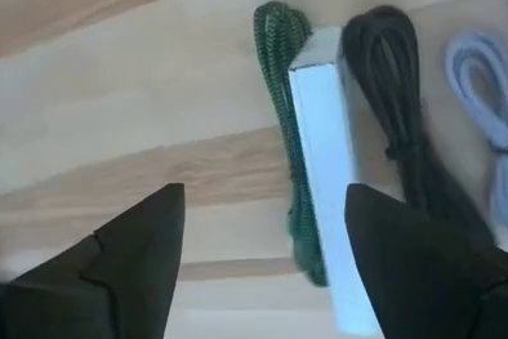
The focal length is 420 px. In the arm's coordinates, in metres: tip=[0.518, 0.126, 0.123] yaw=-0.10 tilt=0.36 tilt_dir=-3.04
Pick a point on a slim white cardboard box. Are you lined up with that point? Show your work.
Slim white cardboard box: pixel (330, 102)
Going straight down, the gripper lands at: (302, 127)
Offset right in the image ~ 0.008 m
Offset up in the image ~ 0.010 m
Image right, in the arm's axes = (cos(yaw), sin(yaw)) = (cos(-0.10), sin(-0.10)) = (0.995, -0.100)
Image up, in the arm's axes = (-sin(yaw), cos(yaw)) = (0.100, 0.995)
Move = offset right * image right + offset up * image up = 0.008 * (0.995, -0.100) + 0.010 * (0.100, 0.995) = (0.009, 0.009) m
Goal = tip + move = (0.518, 0.126) + (0.009, 0.009) = (0.527, 0.135) m
Length of the move = sqrt(0.009**2 + 0.009**2) = 0.013 m
Lined up (within 0.02 m)? 0.013 < 0.02, so yes
